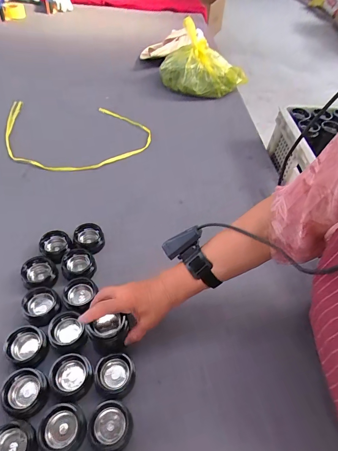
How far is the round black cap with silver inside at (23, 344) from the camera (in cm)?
50.3
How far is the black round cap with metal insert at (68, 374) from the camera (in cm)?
47.5
